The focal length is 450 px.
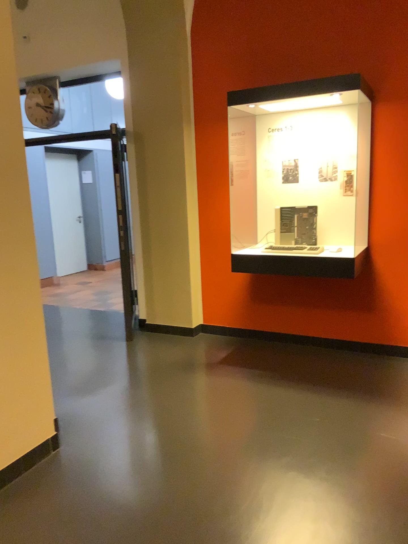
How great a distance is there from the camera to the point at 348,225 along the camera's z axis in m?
3.63

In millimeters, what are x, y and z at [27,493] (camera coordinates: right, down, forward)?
(-834, 1079, 2154)

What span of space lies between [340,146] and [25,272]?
252cm

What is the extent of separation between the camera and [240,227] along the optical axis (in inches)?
163

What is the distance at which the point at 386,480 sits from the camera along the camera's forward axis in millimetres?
2148

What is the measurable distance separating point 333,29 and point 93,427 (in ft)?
10.8

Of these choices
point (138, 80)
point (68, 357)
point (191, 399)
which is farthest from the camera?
point (138, 80)

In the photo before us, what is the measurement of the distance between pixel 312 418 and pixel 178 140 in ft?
8.49

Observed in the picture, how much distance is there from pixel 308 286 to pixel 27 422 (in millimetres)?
2470

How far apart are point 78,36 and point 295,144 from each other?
2.42 metres

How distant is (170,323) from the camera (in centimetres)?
445

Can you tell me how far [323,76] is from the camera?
346cm

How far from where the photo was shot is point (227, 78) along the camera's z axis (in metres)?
3.89

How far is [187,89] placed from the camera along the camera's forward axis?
398cm

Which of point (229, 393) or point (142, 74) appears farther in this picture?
point (142, 74)

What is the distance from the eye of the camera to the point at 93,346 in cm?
415

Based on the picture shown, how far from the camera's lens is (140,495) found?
2.11 metres

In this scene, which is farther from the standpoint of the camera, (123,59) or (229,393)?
(123,59)

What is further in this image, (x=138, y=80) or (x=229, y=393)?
(x=138, y=80)

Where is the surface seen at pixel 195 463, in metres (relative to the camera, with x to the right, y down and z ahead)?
(-0.04, 1.02, 2.33)

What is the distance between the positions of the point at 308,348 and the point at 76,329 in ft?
7.66

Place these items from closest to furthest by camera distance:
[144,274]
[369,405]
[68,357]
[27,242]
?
[27,242], [369,405], [68,357], [144,274]

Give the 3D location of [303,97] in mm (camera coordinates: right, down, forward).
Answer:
(707, -1180, 3178)
